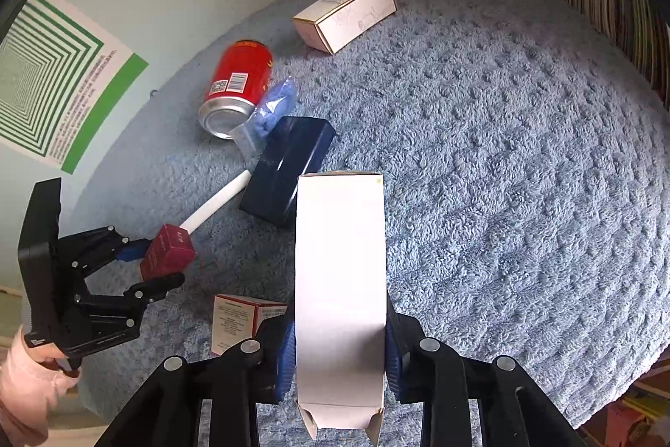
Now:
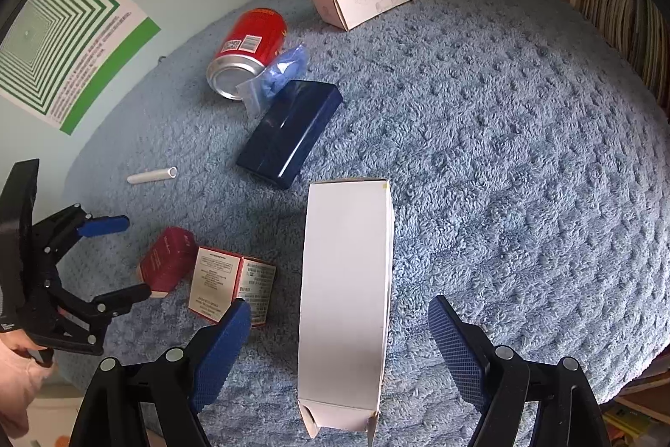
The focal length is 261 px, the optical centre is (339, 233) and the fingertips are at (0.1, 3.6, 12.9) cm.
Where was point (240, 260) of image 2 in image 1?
[255, 308]
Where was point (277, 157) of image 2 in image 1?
[279, 197]
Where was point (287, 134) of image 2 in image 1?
[285, 174]
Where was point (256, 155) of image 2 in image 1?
[258, 196]
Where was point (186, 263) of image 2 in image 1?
[203, 306]
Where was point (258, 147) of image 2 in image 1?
[259, 187]
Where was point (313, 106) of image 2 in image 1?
[308, 144]
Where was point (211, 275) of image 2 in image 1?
[230, 322]
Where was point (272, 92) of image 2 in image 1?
[265, 131]
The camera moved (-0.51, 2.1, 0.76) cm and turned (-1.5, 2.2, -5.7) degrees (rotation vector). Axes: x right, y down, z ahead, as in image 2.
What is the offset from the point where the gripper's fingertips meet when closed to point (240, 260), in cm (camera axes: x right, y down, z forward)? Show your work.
Match in image 1: (255, 308)
Lens distortion: too large to triangulate
Estimated depth ≈ 14.1 cm
Right of the camera ≈ -5.7 cm
Down from the camera ≈ 1.5 cm
Offset = (right, down, depth) - fingertips = (-5.7, 1.5, 14.1) - (0.1, 3.6, 12.9) = (-5.8, -2.1, 1.2) cm
Between the fingers? no
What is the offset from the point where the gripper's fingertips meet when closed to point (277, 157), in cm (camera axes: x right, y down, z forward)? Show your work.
Match in image 1: (279, 197)
Lens distortion: too large to triangulate
Estimated depth ≈ 17.9 cm
Right of the camera ≈ -4.5 cm
Down from the camera ≈ -5.4 cm
Offset = (right, down, depth) - fingertips = (-4.5, -5.4, 17.9) - (0.1, 3.6, 12.9) = (-4.6, -9.0, 5.0) cm
Between the fingers? no
